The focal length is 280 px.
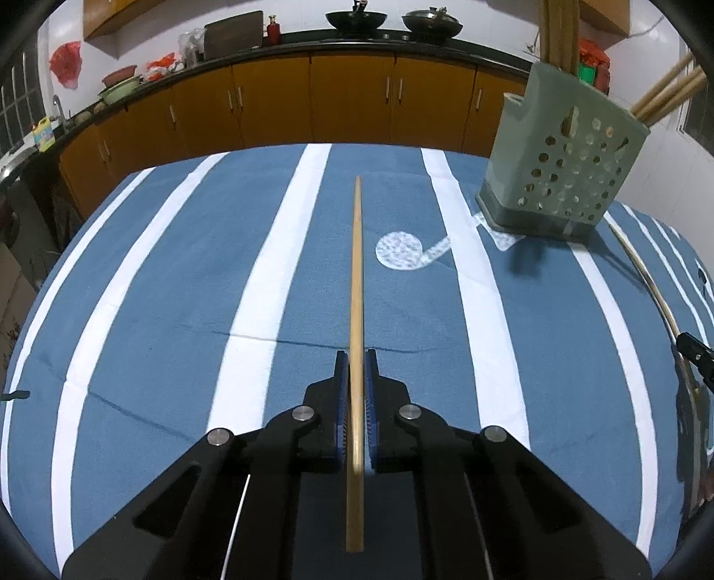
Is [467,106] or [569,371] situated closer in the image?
[569,371]

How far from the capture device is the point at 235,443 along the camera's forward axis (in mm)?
66

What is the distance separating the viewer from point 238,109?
1.068 m

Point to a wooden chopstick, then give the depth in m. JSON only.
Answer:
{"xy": [357, 277], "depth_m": 0.155}

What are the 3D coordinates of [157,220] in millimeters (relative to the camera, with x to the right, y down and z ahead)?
(-191, -66, 208)

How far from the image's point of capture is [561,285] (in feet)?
0.559

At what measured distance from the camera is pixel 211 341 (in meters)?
0.138

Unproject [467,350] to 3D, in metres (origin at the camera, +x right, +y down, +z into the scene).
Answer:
(0.061, 0.033, 0.139)

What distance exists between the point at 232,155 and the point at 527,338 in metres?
0.347

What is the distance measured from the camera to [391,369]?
0.435ft

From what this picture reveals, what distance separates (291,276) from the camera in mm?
169

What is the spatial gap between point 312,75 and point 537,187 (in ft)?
4.072

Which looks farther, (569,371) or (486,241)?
(486,241)

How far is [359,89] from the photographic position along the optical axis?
1.021 metres

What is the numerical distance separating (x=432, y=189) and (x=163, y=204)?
0.890ft

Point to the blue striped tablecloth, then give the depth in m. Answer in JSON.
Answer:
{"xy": [156, 290], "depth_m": 0.158}

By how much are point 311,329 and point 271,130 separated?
1.386 meters

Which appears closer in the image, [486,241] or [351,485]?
[351,485]

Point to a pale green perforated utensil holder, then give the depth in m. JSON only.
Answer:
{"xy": [567, 161], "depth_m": 0.144}

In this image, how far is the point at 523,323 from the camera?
0.490ft
